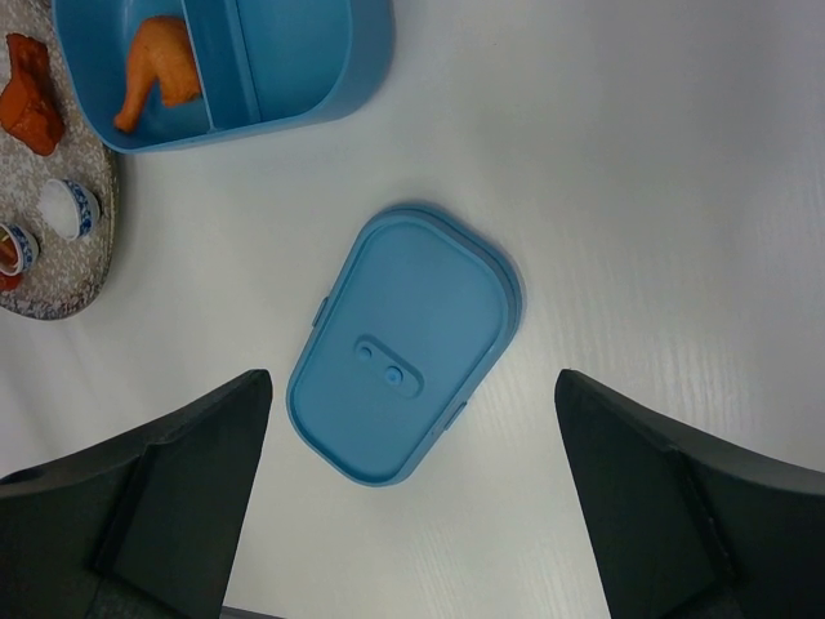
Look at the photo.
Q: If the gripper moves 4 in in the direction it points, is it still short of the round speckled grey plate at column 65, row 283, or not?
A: yes
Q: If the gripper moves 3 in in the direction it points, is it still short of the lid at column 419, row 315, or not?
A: yes
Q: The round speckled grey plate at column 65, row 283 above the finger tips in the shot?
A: yes
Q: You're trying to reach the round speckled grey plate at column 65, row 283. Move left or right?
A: left
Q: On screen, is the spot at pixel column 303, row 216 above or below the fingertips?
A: above
